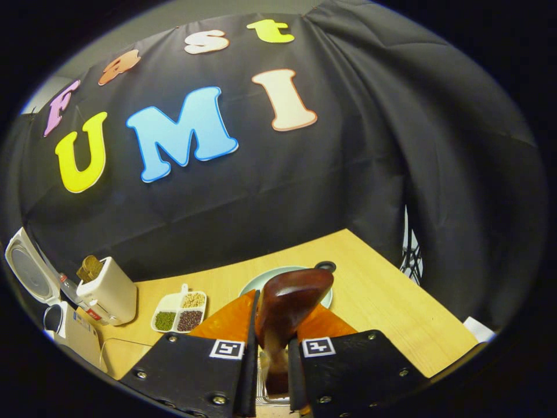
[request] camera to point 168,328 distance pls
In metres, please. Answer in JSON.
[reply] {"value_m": 0.287}
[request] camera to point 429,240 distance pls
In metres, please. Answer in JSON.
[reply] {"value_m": 0.502}
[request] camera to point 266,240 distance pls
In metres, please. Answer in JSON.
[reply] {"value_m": 0.648}
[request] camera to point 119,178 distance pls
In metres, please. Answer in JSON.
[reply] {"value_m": 0.469}
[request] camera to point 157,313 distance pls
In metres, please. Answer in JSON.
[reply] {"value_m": 0.332}
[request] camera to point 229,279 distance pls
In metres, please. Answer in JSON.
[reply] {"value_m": 0.461}
